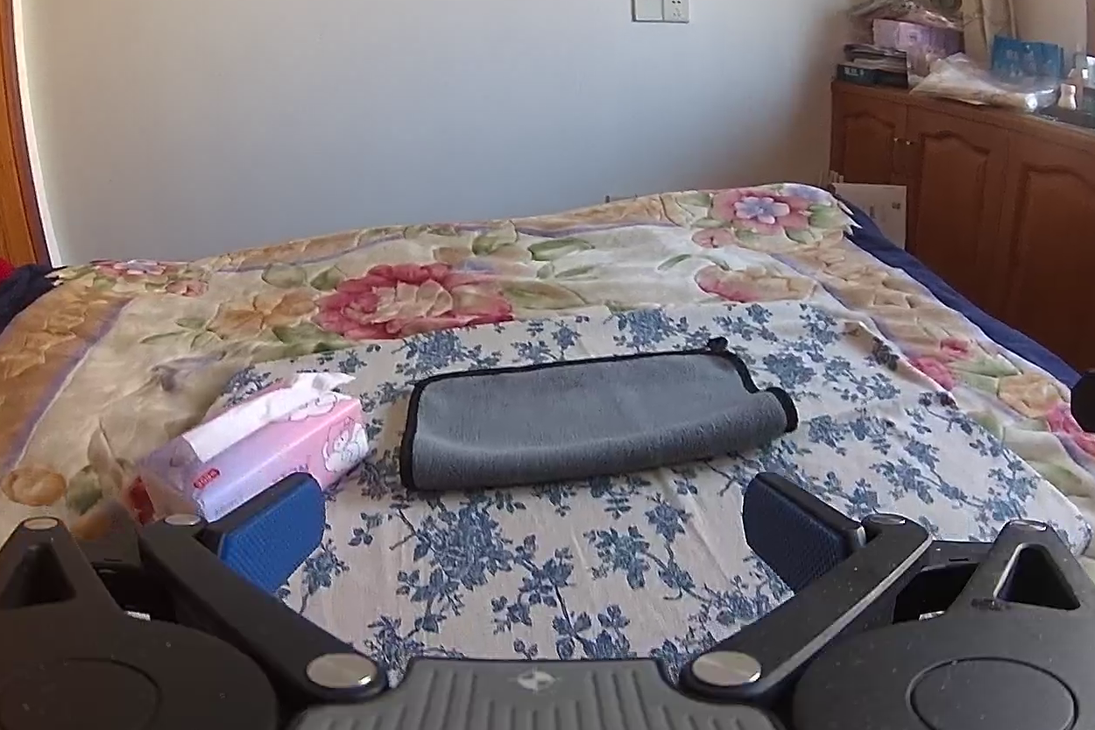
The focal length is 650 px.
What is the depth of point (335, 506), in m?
0.44
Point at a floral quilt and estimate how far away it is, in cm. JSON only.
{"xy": [928, 422], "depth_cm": 49.0}
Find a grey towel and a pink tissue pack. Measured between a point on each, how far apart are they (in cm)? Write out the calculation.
Grey towel: at (548, 422), depth ≈ 52.4 cm
Pink tissue pack: at (295, 426), depth ≈ 42.7 cm
Gap in the image plane ≈ 17.7 cm
Depth gap = 52.4 − 42.7 = 9.7 cm
Distance = √(gap in the image plane² + depth gap²) = √(17.7² + 9.7²) = 20.2 cm
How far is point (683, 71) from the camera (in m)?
1.79
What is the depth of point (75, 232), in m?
1.67
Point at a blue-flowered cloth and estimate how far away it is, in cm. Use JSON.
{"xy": [636, 564], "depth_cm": 37.8}
